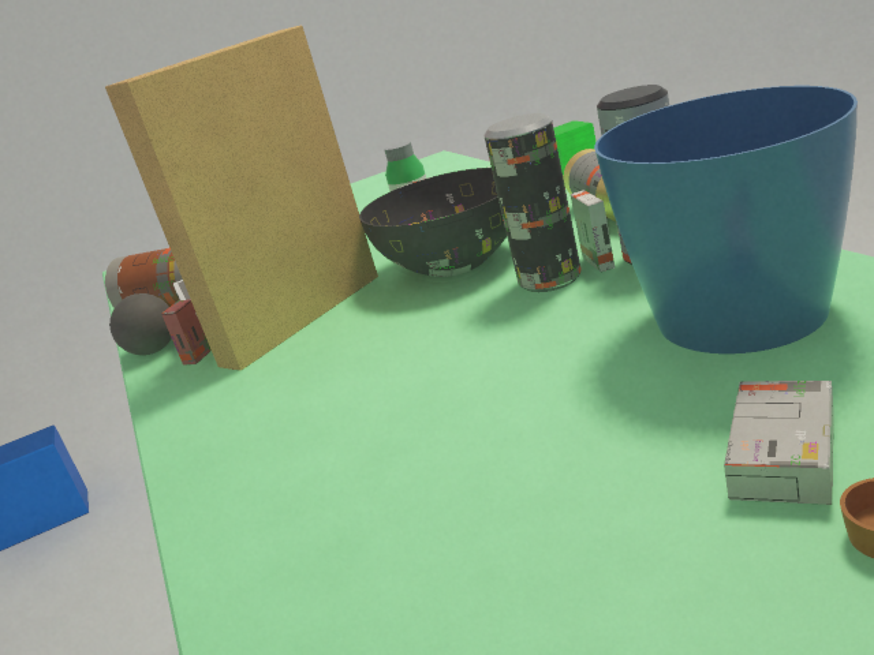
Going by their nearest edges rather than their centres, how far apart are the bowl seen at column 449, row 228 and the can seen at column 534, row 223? about 21 mm
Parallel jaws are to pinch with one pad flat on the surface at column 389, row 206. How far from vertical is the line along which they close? about 82 deg
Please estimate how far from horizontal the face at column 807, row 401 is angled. about 0 deg
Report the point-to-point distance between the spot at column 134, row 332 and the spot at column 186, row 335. about 60 mm
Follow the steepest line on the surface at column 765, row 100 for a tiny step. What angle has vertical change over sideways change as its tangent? about 86 deg
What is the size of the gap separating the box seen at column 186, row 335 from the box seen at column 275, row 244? about 31 mm
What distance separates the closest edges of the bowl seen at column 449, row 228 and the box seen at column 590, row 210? about 53 mm
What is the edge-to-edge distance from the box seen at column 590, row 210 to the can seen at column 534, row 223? about 11 mm
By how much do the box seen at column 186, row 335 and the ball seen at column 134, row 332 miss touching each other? about 30 mm
